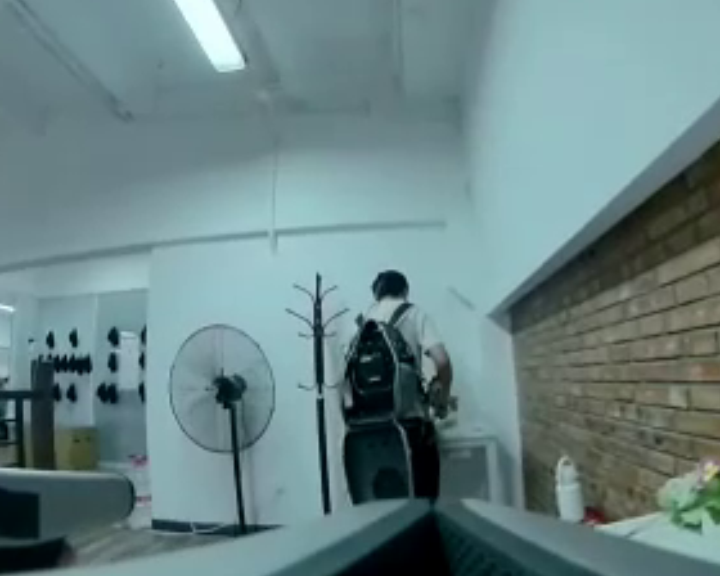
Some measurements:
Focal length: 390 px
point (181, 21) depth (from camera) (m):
2.373
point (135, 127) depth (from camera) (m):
3.275
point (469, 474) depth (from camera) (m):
2.043
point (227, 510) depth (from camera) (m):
2.401
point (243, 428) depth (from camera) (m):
2.405
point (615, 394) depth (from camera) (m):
0.984
